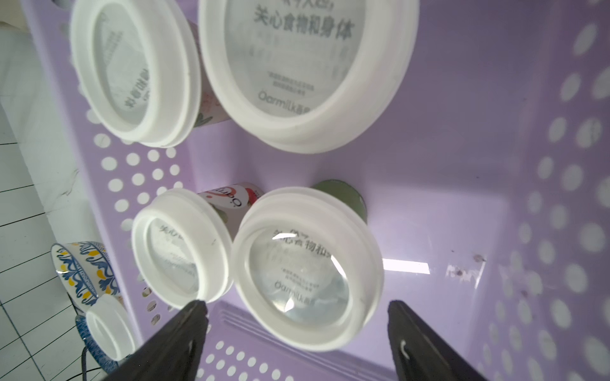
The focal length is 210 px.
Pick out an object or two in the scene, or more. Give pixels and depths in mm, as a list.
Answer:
- yogurt cup [307, 270]: 101 mm

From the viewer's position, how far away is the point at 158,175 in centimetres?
17.7

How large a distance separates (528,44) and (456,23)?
0.102ft

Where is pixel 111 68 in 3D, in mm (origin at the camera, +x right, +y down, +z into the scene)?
(-94, -58, 108)

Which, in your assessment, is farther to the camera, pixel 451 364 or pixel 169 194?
pixel 169 194

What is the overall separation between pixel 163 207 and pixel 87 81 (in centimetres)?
7.1

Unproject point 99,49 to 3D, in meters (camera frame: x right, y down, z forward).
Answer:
(-0.098, -0.065, 0.105)

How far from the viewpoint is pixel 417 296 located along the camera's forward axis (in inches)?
5.90

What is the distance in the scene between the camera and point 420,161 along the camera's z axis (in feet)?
0.41

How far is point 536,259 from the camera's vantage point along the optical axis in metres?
0.09

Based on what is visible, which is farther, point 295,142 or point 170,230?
point 170,230

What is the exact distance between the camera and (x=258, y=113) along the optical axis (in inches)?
2.95

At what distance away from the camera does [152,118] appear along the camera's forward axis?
3.89 inches

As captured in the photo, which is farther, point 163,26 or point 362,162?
point 362,162

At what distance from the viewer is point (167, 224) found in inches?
5.00

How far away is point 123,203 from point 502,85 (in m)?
0.24

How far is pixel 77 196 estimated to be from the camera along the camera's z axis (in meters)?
0.35

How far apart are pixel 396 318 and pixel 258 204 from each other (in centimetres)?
7.3
